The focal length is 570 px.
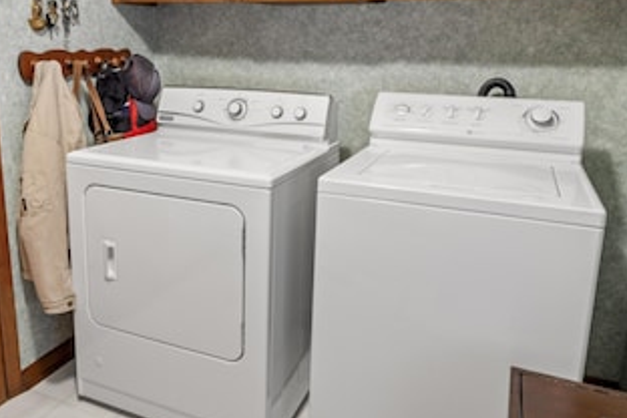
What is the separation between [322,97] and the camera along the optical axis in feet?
7.20

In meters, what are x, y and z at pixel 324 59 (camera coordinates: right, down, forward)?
(0.03, -0.62, 2.35)

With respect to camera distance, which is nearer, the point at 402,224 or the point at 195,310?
the point at 402,224

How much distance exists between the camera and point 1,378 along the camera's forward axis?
2051 millimetres

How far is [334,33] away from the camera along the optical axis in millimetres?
2305

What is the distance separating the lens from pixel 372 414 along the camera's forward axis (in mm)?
1726

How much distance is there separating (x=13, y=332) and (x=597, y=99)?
226 centimetres

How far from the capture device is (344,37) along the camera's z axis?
7.53 feet

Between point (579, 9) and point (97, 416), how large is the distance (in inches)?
88.0

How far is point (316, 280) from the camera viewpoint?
5.48 feet

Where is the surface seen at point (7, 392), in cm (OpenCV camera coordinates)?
(-117, 70, 210)

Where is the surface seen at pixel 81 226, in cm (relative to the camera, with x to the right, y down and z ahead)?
(-82, 6, 193)

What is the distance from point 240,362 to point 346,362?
0.37 meters

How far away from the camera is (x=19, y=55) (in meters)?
1.86

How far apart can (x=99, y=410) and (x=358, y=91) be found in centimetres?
159

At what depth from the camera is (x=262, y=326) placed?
180 cm

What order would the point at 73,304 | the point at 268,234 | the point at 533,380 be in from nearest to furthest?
1. the point at 533,380
2. the point at 268,234
3. the point at 73,304

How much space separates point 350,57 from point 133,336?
1.36 meters

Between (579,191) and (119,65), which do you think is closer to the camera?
(579,191)

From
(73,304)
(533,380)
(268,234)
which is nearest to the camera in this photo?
(533,380)

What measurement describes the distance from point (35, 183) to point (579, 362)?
1.72 m

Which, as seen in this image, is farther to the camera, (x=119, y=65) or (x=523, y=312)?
(x=119, y=65)

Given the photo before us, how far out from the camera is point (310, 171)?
1952 millimetres
